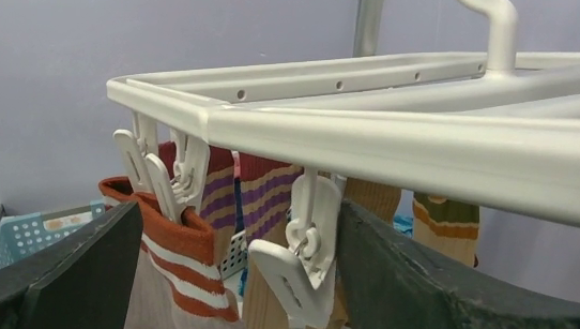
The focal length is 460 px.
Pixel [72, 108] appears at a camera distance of 81.8 cm.
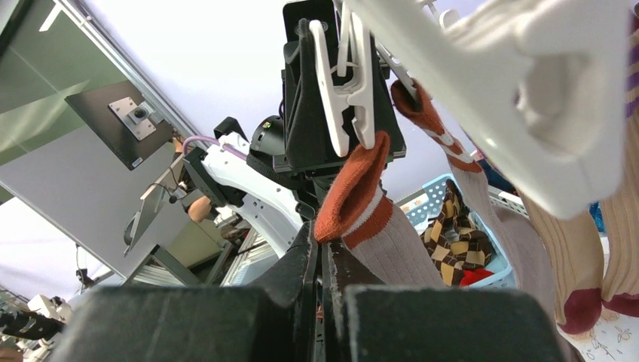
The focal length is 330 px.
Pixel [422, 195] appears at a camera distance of 70.1 cm.
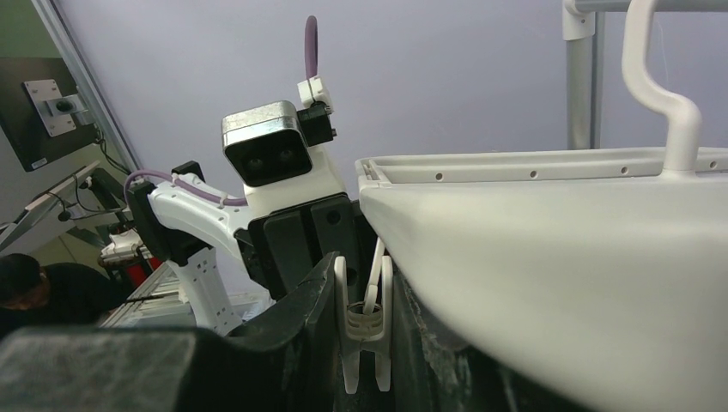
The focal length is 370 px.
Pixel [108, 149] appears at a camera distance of 89.1 cm.
